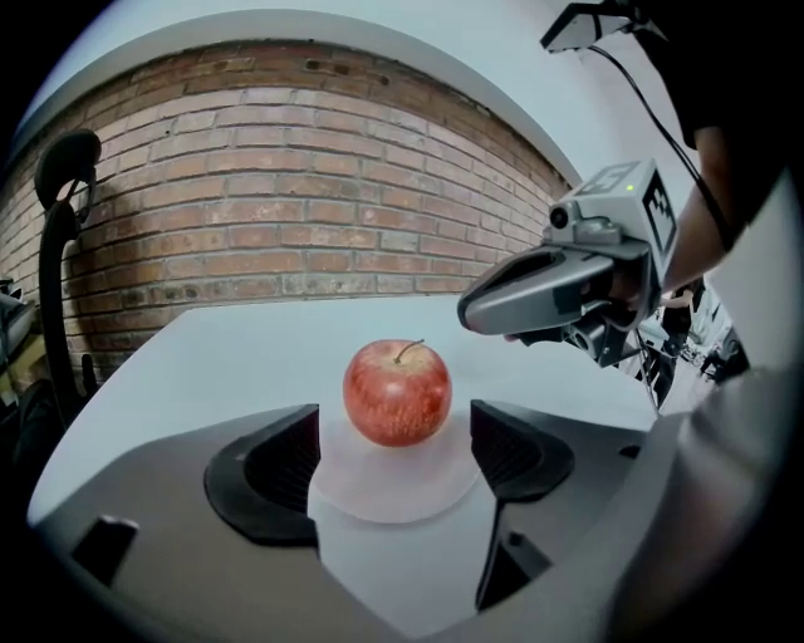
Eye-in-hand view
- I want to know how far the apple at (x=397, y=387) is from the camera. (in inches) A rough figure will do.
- about 4 inches
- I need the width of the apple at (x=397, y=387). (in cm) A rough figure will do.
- about 7 centimeters
